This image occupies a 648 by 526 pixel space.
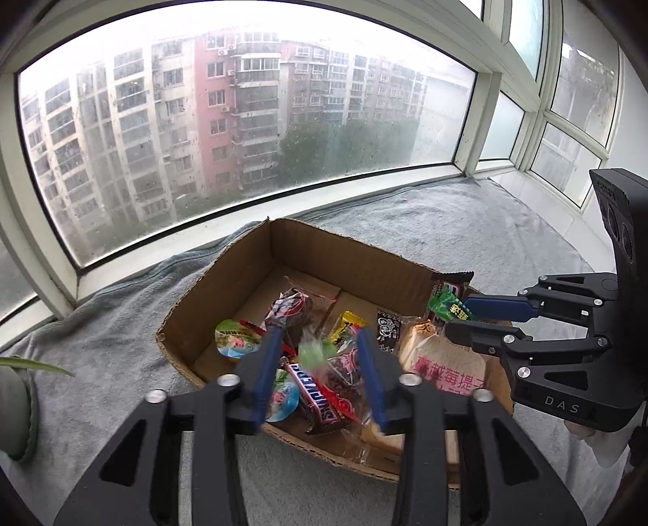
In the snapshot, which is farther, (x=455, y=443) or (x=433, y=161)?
(x=433, y=161)

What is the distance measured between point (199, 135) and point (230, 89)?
0.06 meters

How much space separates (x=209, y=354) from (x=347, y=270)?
0.15 meters

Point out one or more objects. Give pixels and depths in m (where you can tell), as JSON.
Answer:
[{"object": "green sweet", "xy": [314, 352]}, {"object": "shallow cardboard box", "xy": [227, 299], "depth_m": 0.215}]

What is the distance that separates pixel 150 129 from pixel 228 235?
16.6 cm

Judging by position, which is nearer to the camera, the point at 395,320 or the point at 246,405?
the point at 246,405

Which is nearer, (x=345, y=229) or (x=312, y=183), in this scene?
(x=345, y=229)

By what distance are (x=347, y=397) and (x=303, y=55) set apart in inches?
14.10

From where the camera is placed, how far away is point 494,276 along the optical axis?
0.30 m

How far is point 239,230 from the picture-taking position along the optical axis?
11.76 inches

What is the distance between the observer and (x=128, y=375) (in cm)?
16.8

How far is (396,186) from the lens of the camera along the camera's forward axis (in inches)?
17.12

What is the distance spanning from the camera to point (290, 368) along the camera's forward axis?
177 mm

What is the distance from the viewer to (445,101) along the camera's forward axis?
15.89 inches

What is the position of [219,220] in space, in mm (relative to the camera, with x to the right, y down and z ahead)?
(-131, -64, 307)

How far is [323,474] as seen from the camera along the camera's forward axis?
0.456 feet

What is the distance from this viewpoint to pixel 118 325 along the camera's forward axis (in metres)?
0.20

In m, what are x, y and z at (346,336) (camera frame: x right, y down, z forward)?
(0.024, 0.058, 0.209)
